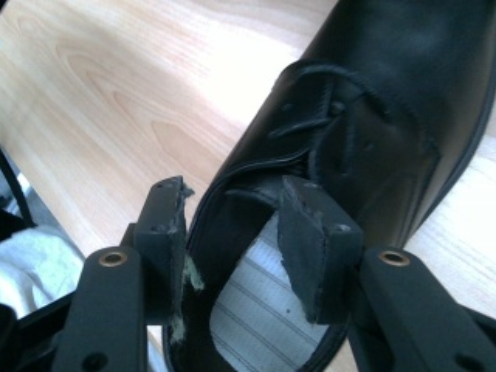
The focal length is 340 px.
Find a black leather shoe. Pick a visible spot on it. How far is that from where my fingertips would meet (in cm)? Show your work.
Where the fingertips would meet: pixel (232, 205), depth ≈ 11.2 cm
Black leather shoe: pixel (369, 123), depth ≈ 13.4 cm
Forward = object depth - fingertip depth = 13.4 - 11.2 = 2.2 cm
Right of the fingertips ≈ 5.7 cm
Down from the fingertips ≈ -3.1 cm
Straight-line distance = √(forward² + right² + down²) = √(2.2² + 5.7² + (-3.1)²) = 6.9 cm
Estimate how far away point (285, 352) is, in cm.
20.0
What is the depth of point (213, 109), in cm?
26.6
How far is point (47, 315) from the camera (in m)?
0.065
